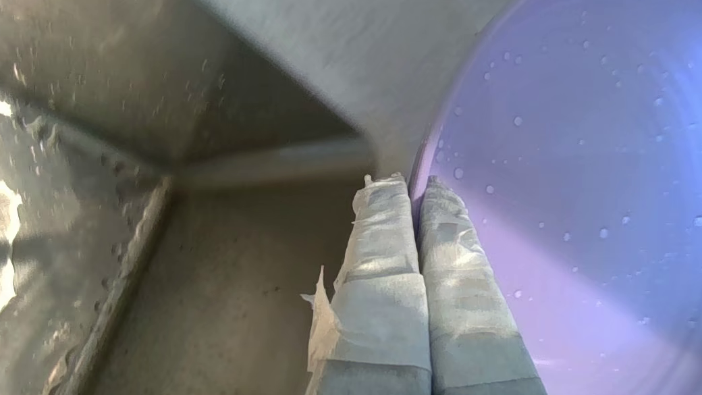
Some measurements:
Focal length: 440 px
| sensor-to-spot at <168, 233> distance | 34.1 cm |
| Distance (the spot at <92, 343>, the spot at <168, 233>) | 10.0 cm |
| the spot at <143, 296>–the spot at <127, 344> distance | 3.8 cm |
| lens-to-spot at <143, 296> distance | 32.2 cm |
